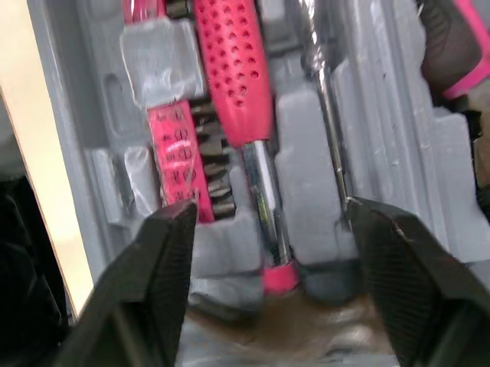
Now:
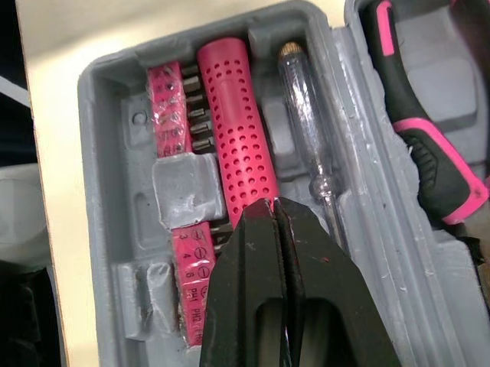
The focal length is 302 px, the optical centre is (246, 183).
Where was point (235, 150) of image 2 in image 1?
[216, 12]
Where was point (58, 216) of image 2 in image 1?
[20, 105]
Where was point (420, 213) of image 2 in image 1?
[422, 85]
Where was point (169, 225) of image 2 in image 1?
[144, 104]
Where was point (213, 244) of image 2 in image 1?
[195, 125]
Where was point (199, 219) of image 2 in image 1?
[178, 97]
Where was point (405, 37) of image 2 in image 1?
out of view
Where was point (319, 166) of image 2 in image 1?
[314, 33]
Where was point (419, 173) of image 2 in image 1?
[426, 38]
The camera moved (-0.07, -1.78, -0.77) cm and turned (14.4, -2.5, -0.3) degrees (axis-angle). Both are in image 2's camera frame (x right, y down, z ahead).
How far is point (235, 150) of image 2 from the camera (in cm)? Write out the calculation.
Match in image 1: (216, 12)
Lens distortion: small
Corrected for the turn = (216, 12) rotated by (-14.4, 2.5, 0.3) degrees = (232, 102)
Parallax in y = 102 − 150 = -48 px
Pixels from centre = 102 − 183 = -81 px
Depth = (focal length × move down − pixels from centre × move ahead) / parallax = (302 × (-1.78) − (-81) × (-0.77)) / (-48) = (-537.56 − 62.37) / (-48) = -599.93 / (-48) = 12.5 cm
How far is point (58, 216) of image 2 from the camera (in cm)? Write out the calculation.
Match in image 1: (20, 105)
Lens distortion: small
Corrected for the turn = (20, 105) rotated by (-14.4, 2.5, 0.3) degrees = (47, 183)
Parallax in y = 183 − 216 = -33 px
Pixels from centre = 183 − 183 = 0 px
Depth = (focal length × move down − pixels from centre × move ahead) / parallax = (302 × (-1.78) − 0 × (-0.77)) / (-33) = (-537.56 − 0) / (-33) = -537.56 / (-33) = 16.3 cm
